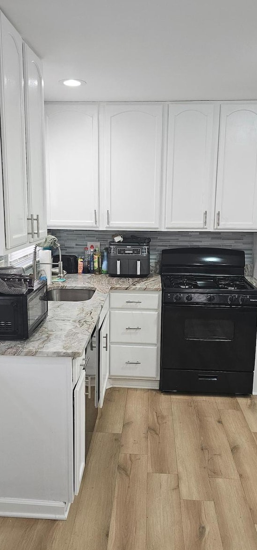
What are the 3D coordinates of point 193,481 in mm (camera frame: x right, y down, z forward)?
(373, 1182, 2383)

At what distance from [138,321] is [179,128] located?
5.24 feet

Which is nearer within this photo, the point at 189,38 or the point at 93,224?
the point at 189,38

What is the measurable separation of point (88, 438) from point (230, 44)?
92.0 inches

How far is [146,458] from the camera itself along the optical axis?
2.58 meters

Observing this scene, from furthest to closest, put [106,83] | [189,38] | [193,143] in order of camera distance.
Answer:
[193,143] → [106,83] → [189,38]

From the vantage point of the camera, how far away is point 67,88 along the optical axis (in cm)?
297

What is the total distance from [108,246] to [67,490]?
7.38ft

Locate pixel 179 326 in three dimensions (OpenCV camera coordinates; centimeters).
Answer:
(41, 42, 333)

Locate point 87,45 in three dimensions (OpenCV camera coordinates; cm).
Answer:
(-21, -119, 214)

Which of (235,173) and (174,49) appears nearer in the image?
(174,49)

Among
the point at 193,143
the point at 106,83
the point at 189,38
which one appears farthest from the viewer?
the point at 193,143

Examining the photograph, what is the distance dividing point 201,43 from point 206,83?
29.7 inches

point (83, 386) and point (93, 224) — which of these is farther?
point (93, 224)

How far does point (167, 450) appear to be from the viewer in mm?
2669

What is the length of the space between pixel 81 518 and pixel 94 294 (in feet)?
4.88

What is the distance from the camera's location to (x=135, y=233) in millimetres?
3923

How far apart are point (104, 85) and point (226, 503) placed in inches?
107

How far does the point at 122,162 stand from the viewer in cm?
344

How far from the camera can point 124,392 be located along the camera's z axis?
348 cm

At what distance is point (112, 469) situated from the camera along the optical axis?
2.47 m

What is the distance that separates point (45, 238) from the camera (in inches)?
102

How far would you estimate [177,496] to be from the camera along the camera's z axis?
2261 millimetres
